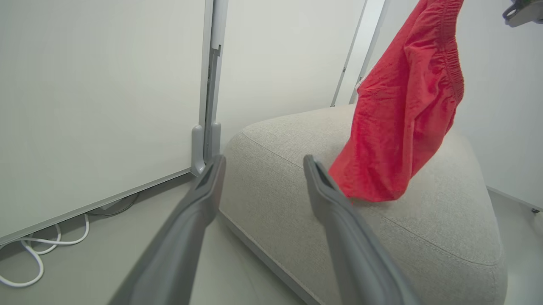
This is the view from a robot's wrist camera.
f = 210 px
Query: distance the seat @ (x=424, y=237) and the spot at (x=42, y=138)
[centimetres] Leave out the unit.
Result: 70.3
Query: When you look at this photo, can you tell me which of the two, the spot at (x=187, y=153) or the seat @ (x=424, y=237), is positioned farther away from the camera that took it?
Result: spot at (x=187, y=153)
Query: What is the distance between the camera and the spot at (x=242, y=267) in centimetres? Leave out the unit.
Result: 53.8
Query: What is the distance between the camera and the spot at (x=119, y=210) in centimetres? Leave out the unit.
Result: 61.5
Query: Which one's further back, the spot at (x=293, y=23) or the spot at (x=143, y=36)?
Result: spot at (x=293, y=23)
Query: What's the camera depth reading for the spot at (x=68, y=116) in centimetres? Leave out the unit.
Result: 42.0
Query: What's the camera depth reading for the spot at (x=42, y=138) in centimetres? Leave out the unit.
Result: 39.8
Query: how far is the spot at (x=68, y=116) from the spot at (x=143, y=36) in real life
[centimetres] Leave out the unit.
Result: 23.8
